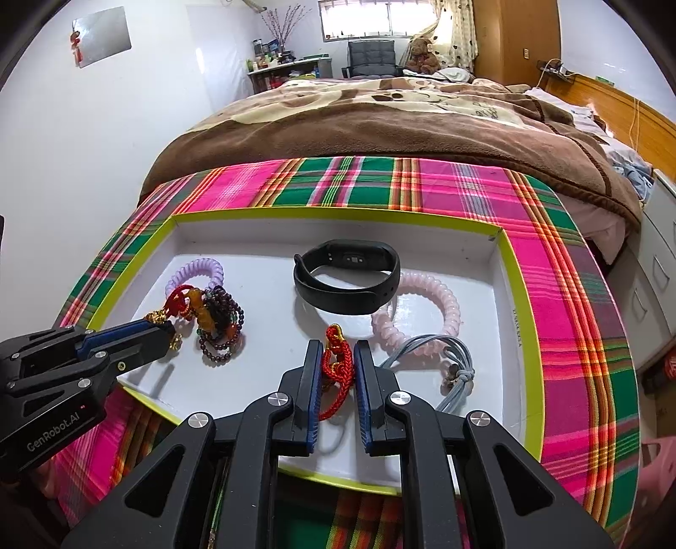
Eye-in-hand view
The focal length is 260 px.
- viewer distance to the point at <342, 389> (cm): 10.8
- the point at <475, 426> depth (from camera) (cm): 6.1
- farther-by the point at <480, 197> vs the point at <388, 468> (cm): 12.6
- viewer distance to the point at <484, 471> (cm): 4.4
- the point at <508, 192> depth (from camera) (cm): 22.4
